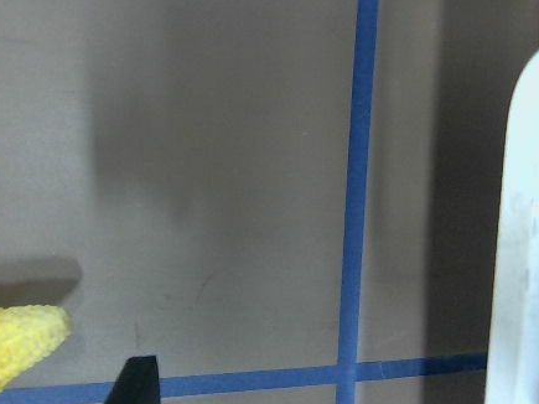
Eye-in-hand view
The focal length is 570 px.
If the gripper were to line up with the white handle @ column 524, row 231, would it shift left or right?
Right.

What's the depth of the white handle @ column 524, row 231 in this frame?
146 millimetres.

